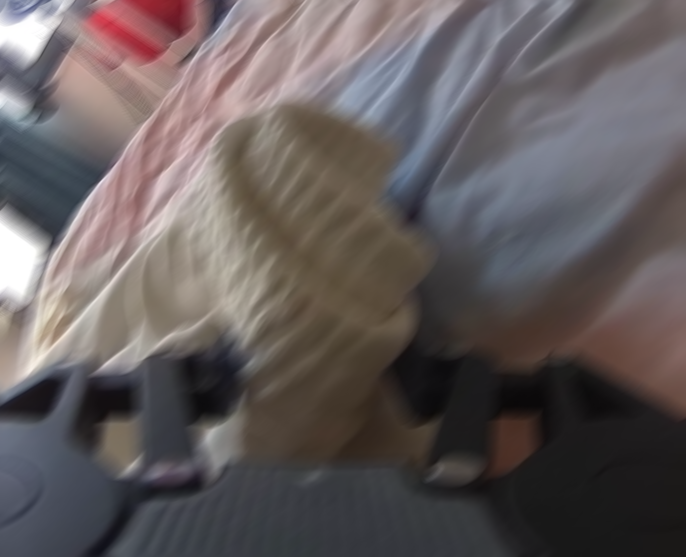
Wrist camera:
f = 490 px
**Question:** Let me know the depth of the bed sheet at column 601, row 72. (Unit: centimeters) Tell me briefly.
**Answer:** Its depth is about 18.1 cm.

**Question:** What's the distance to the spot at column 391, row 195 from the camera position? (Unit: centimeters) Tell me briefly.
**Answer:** Looks like 24.5 cm.

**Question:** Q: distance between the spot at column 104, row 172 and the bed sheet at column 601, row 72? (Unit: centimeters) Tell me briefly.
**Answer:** ~191.4 cm

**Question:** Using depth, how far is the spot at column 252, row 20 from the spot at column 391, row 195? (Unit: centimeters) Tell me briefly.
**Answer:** They're about 40.6 cm apart.

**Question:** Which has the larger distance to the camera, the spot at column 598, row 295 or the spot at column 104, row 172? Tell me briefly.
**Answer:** The spot at column 104, row 172 is further.

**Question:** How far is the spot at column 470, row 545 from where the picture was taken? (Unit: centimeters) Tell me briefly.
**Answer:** Maybe 4.8 cm.

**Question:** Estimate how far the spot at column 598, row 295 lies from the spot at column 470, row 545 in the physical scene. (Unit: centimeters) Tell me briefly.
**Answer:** approx 12.7 cm

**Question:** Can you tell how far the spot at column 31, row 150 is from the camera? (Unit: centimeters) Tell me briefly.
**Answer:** Somewhere near 155.5 cm.

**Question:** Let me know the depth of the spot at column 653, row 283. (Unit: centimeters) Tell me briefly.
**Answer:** Estimated at 13.6 cm.

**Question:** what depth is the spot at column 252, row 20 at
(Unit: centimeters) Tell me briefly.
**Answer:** Roughly 52.0 cm.

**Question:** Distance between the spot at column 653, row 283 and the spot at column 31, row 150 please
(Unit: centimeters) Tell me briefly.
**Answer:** My estimate is 198.8 cm.

